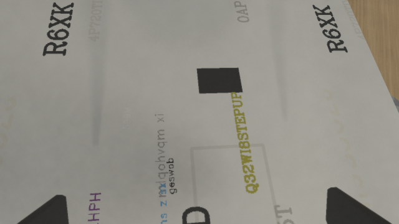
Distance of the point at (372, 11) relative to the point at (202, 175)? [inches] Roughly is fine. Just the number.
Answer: 7
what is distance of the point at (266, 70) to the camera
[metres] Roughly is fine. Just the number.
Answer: 0.16
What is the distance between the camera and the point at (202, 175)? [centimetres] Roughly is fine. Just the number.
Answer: 13
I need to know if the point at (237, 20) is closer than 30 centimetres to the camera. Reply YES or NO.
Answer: YES
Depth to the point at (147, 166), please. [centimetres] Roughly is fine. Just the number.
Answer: 13
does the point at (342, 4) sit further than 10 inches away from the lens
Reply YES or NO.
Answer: NO
